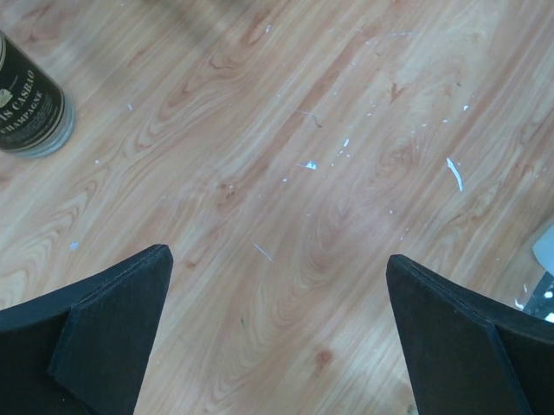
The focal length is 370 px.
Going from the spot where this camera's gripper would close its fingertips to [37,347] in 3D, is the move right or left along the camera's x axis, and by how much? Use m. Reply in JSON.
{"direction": "left", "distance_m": 0.046}

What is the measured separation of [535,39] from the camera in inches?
15.20

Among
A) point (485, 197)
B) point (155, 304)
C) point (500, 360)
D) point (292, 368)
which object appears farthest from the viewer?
point (485, 197)

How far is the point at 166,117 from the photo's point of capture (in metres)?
0.374

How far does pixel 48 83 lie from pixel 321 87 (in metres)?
0.251

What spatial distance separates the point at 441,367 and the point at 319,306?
23.3cm

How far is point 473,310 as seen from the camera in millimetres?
87

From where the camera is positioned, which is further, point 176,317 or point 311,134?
point 311,134

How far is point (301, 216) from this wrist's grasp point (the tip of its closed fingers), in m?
0.199

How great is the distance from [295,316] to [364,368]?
0.236ft

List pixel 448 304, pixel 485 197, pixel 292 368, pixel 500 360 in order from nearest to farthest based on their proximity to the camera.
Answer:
pixel 500 360 → pixel 448 304 → pixel 292 368 → pixel 485 197

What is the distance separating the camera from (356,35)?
39.2 centimetres

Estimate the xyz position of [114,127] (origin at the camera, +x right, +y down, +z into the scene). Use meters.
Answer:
(-0.162, -0.080, 0.372)

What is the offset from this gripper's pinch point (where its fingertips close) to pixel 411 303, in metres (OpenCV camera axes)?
(0.044, 0.011, -0.029)

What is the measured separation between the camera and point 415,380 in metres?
0.116

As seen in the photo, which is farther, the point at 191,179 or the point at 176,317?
the point at 191,179

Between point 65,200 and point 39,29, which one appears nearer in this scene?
point 65,200

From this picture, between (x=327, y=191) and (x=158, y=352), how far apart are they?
0.679 feet

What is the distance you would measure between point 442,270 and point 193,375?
0.774 ft

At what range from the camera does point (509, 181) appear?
349mm

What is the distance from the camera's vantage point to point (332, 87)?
378 mm

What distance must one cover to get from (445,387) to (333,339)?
9.21 inches

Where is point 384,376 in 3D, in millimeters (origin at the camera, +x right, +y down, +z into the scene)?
(91, 142, 311)

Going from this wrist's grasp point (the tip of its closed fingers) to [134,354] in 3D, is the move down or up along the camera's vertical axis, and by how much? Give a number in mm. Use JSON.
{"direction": "down", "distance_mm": 26}

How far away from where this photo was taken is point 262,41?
39.3 cm

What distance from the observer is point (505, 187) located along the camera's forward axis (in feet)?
1.142

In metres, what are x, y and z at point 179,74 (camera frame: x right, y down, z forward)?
(-0.100, -0.137, 0.385)
